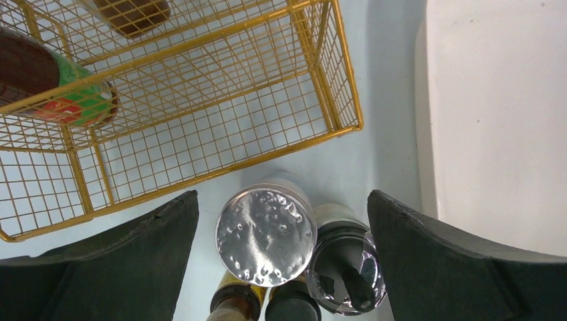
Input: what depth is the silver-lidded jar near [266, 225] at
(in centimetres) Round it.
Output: around 16 centimeters
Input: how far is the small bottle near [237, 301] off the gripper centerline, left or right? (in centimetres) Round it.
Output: left by 3 centimeters
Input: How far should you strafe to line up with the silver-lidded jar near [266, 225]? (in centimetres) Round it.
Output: left by 1 centimeter
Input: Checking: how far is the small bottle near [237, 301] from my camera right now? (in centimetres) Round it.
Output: around 19 centimeters
